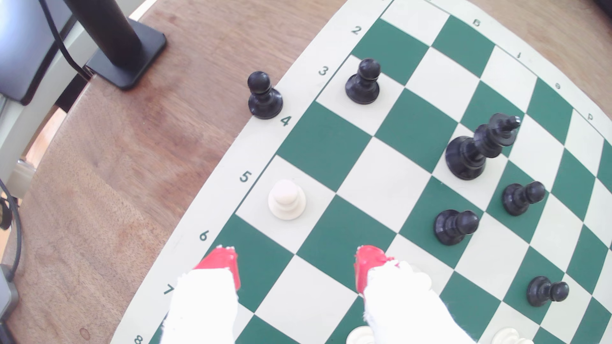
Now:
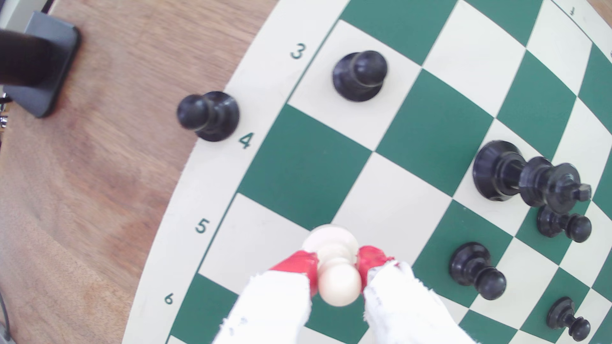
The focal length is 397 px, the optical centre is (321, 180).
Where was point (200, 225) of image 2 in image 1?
[243, 175]
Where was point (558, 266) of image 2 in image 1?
[529, 244]
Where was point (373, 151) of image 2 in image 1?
[373, 136]
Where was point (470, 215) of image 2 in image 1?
[446, 189]
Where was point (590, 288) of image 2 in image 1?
[564, 271]
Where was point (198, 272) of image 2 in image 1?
[235, 213]
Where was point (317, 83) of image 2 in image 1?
[335, 90]
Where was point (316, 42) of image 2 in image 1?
[335, 66]
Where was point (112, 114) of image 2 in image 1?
[188, 95]
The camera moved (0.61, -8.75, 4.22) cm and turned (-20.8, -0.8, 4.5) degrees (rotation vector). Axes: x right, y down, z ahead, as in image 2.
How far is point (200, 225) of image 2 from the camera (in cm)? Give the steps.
Same point in image 1: (243, 175)
Lens distortion: too large to triangulate
Estimated depth ≈ 14.6 cm
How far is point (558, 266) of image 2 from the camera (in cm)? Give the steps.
Same point in image 1: (529, 244)
Lens distortion: too large to triangulate
Estimated depth ≈ 15.4 cm
